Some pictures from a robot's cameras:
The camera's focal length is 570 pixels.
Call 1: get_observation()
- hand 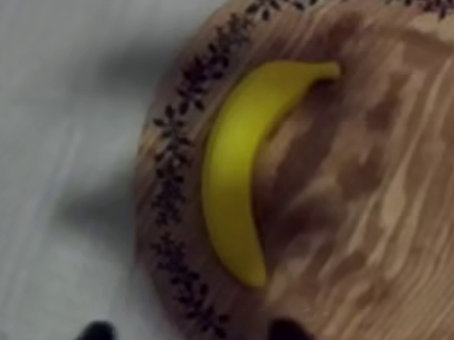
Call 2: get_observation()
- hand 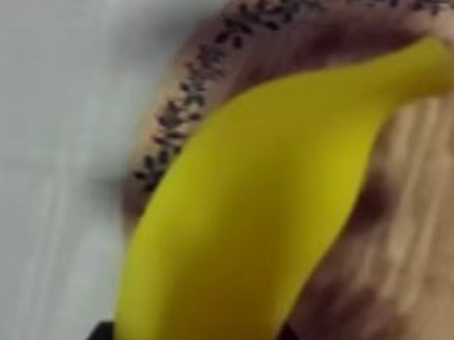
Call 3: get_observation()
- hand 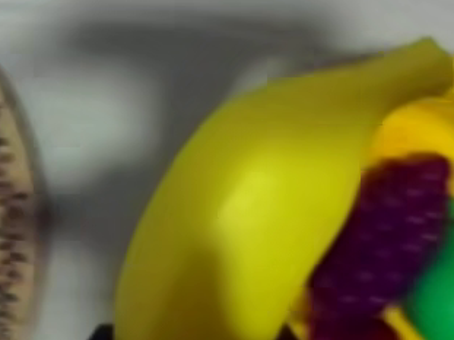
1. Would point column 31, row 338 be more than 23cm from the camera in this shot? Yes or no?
Yes
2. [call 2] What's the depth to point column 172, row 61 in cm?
About 34.1cm
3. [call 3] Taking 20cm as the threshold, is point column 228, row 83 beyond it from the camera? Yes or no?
Yes
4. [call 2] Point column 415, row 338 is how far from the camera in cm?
About 31.6cm
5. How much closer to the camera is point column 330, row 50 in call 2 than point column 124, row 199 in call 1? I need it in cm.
5.6cm
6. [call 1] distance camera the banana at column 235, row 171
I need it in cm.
About 33.5cm
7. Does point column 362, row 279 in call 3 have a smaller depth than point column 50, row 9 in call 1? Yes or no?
Yes
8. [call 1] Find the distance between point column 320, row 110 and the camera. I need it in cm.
About 36.4cm
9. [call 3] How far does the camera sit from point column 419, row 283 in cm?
About 30.3cm
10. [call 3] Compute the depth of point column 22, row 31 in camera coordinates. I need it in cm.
About 31.9cm
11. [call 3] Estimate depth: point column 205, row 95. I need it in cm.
About 32.9cm
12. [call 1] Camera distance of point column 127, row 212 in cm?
About 37.9cm
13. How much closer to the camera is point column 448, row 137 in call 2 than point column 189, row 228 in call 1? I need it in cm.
5.4cm
